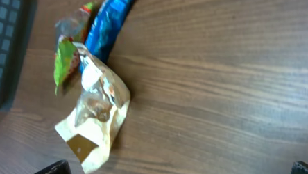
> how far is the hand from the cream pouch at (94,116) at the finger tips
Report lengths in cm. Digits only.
33.5
